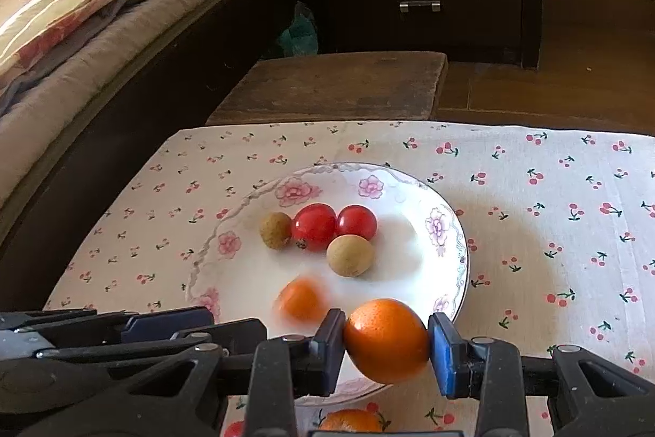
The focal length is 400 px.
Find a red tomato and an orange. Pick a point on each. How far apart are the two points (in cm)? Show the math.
Red tomato: pixel (314, 224), depth ≈ 27.3 cm
Orange: pixel (385, 337), depth ≈ 12.6 cm
Difference across the image ≈ 6.2 cm
Depth difference = 27.3 − 12.6 = 14.7 cm
Distance = √(difference across the image² + depth difference²) = √(6.2² + 14.7²) = 16.0 cm
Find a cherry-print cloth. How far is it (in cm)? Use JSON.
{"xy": [599, 241], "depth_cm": 25.8}
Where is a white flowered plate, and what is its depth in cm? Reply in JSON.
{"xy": [421, 248], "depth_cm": 26.9}
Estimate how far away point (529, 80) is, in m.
0.847
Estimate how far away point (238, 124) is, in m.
0.431
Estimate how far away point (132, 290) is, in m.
0.289
